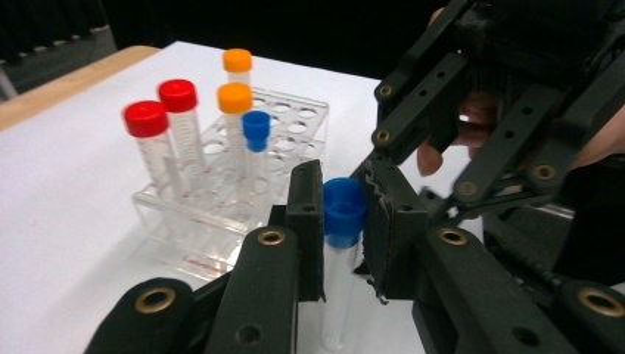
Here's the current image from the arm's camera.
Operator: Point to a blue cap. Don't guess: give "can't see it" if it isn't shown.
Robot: column 255, row 126
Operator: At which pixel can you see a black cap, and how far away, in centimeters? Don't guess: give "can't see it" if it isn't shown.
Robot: can't see it
